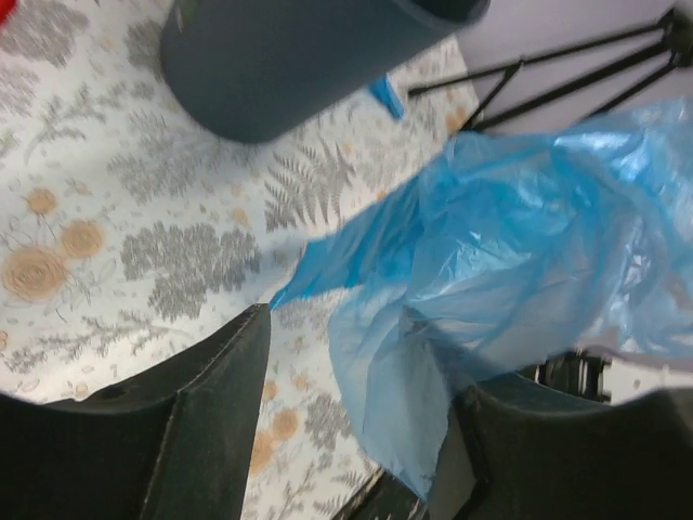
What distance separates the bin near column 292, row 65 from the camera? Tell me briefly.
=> Depth: 307 millimetres.
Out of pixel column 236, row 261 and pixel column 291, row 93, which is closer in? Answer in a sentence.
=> Pixel column 291, row 93 is in front.
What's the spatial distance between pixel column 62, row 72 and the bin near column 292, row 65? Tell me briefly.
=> Just about 198 millimetres.
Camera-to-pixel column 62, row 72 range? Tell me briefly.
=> 345 millimetres, roughly.
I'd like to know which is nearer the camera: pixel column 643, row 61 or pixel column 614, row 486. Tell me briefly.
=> Pixel column 614, row 486, by the look of it.
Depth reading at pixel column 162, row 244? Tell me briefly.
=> 374 millimetres, roughly.
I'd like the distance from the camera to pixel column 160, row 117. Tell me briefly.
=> Approximately 390 millimetres.
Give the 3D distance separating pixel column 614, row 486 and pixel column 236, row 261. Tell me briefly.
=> About 399 millimetres.
